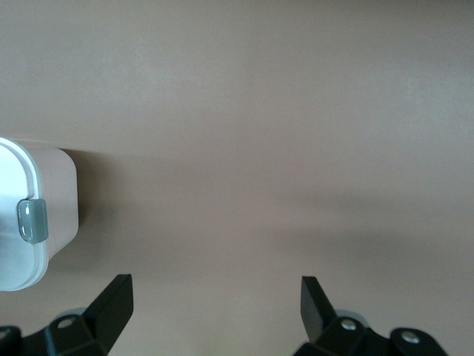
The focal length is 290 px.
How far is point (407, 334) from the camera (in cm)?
9.7
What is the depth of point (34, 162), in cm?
41.5
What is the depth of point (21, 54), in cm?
52.5
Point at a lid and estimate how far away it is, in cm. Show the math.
Pixel: (24, 219)
Opposite edges: (24, 147), (24, 287)
Size in pixels = 287 - 147 = 140 px
Actual size: about 21.0 cm
Distance = focal length * actual size / size in pixels = 290 * 21.0 / 140 = 43.5 cm
